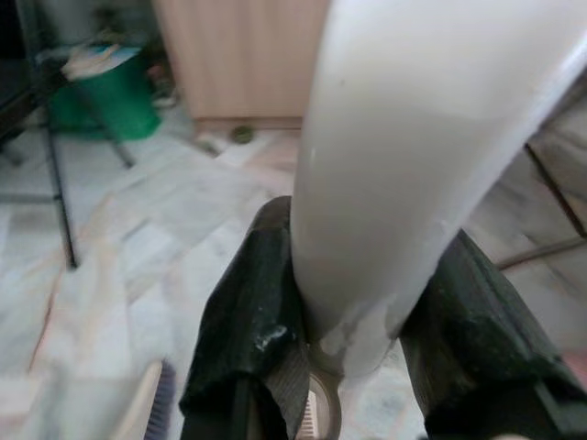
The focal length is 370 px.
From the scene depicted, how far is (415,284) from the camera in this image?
0.060m

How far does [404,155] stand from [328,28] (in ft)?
0.085

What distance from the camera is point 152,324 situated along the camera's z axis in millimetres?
906

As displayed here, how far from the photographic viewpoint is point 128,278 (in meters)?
0.991

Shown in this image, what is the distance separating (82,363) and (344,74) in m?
1.002

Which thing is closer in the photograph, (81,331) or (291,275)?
(291,275)

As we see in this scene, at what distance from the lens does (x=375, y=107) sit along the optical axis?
6.2 centimetres

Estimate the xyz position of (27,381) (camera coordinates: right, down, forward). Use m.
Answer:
(-0.599, 0.370, 0.838)

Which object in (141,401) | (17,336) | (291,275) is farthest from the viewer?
(17,336)

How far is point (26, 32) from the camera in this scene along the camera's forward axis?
0.845 metres

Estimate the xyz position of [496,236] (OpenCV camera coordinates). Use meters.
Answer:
(0.549, 0.053, 1.020)

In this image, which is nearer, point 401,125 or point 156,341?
point 401,125

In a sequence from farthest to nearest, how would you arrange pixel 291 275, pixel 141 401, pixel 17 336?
1. pixel 17 336
2. pixel 141 401
3. pixel 291 275

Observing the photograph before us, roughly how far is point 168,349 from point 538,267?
0.932 meters

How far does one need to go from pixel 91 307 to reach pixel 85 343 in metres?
0.093

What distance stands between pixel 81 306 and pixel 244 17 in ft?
2.946

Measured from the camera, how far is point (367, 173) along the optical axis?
0.066m

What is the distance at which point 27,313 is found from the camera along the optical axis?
36.84 inches

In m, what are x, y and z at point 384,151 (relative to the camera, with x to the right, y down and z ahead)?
(0.015, -0.011, 0.064)

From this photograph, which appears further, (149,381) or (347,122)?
(149,381)

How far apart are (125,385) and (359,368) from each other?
35.71 inches

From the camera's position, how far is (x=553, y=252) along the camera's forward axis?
83.5 centimetres

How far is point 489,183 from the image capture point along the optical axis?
67 mm
